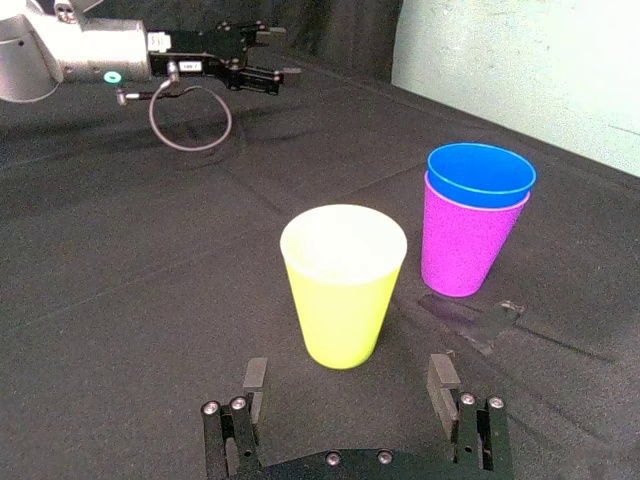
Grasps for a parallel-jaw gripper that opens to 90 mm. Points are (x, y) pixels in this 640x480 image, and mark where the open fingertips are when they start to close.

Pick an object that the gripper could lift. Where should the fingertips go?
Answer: [[405, 192], [538, 222]]

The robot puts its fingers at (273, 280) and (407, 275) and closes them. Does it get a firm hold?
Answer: Yes

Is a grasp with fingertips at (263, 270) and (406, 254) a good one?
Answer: Yes

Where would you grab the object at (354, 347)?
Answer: [[265, 276], [418, 284]]

